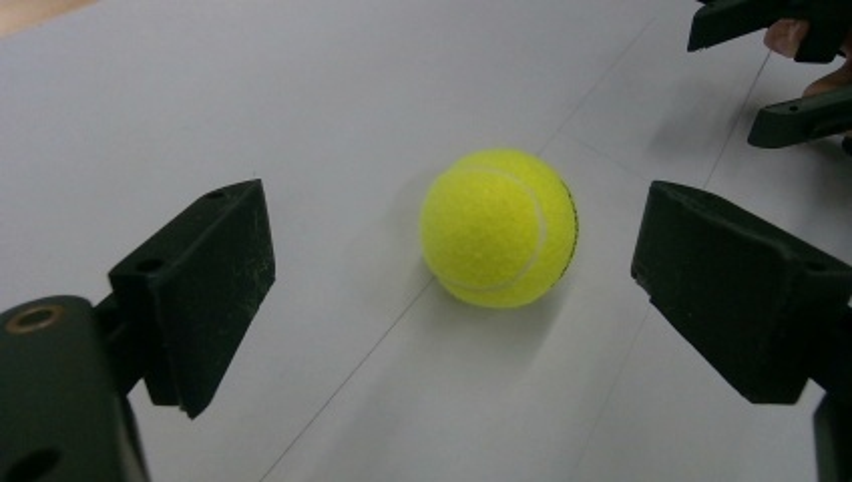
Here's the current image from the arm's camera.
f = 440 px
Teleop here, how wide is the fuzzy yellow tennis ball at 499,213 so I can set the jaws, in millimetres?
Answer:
Around 60 millimetres across.
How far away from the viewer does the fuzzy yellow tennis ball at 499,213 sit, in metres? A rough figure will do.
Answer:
It's 0.15 metres away.
